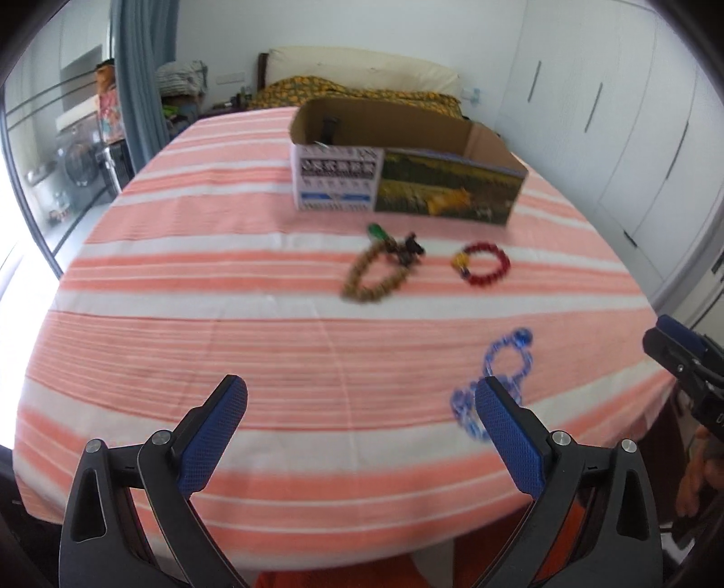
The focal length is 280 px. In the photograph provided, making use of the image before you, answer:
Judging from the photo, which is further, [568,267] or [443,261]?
[568,267]

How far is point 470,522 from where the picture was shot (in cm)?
12.0

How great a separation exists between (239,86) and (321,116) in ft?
7.702

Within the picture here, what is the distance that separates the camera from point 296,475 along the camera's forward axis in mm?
134

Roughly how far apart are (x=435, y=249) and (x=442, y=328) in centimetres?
10.0

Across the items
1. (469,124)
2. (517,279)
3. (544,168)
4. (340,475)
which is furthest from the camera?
(544,168)

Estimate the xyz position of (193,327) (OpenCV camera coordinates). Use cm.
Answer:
(-12.7, 2.1, 18.8)

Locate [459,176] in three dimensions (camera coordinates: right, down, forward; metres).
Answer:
(0.112, -0.138, 0.276)

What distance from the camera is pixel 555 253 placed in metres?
0.322

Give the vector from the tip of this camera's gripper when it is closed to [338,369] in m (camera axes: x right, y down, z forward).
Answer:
(-0.014, 0.012, 0.054)

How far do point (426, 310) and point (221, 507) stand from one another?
0.684 ft

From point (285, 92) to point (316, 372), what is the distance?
218.6 cm

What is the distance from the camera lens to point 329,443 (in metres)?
0.150

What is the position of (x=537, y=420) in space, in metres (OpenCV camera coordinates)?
(0.060, 0.041, 0.074)

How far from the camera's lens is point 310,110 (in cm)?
35.8

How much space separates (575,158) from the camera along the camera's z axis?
1494mm

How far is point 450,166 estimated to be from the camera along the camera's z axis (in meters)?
0.265

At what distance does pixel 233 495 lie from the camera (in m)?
0.119

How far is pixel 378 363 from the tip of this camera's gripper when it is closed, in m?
0.062

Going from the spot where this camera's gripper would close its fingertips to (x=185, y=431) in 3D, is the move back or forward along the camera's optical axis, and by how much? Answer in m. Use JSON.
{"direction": "back", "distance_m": 0.063}

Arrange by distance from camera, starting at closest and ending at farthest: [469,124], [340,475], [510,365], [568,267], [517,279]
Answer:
[340,475] → [510,365] → [517,279] → [568,267] → [469,124]

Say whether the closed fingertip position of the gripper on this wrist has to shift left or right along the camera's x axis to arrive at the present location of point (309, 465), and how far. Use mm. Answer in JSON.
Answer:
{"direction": "left", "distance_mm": 28}

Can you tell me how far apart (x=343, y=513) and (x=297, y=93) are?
2.256 m

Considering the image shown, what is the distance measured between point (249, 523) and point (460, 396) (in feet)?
0.523

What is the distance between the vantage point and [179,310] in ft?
0.643

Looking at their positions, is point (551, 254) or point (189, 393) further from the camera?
point (551, 254)
